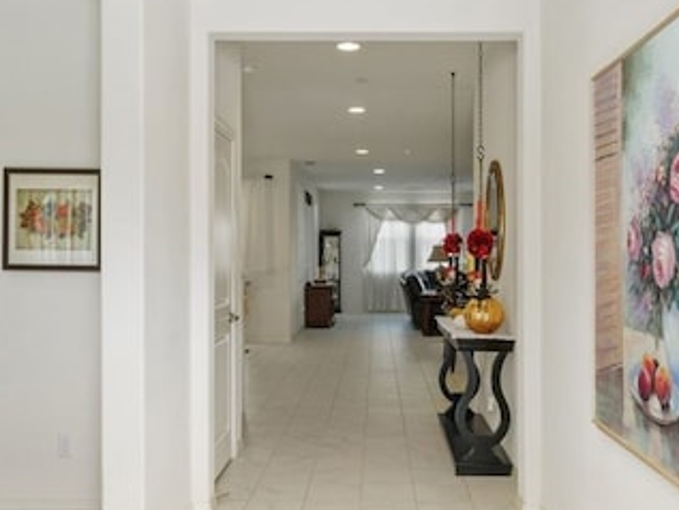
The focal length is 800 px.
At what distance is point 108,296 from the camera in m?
3.00

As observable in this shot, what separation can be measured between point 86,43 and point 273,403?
12.2 ft

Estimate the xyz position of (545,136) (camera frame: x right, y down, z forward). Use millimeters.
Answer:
(938, -539, 3662)

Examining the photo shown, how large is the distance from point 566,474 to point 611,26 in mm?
1743

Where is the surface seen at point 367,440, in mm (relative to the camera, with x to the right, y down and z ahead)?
(193, 1280, 5467)

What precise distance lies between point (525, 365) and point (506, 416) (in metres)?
0.95

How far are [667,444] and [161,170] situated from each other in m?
2.20

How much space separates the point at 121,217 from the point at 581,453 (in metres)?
1.94

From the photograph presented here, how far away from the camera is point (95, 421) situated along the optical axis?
3885mm

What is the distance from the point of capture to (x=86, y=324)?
3.90m

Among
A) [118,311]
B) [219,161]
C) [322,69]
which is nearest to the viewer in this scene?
[118,311]

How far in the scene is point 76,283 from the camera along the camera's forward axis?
3.91 m

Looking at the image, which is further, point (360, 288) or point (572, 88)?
point (360, 288)

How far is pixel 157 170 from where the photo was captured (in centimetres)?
326

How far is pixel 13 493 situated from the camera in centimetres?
391

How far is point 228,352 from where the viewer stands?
4.76 m

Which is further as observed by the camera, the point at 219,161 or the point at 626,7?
the point at 219,161

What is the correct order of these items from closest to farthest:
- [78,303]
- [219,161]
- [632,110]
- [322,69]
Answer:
[632,110], [78,303], [219,161], [322,69]

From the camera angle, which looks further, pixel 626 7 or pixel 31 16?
pixel 31 16

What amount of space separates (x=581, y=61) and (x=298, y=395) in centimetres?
484

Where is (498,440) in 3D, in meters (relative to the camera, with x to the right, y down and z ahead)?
(0.93, 1.09, 4.65)

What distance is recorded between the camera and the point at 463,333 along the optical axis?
4.85 metres

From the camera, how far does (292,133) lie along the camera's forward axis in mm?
9037
